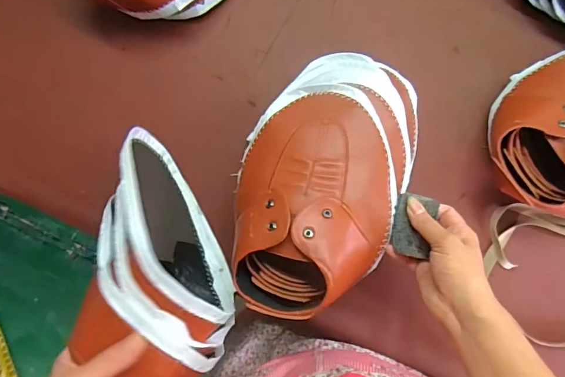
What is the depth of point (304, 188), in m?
0.412
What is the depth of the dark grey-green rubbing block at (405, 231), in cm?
45.3
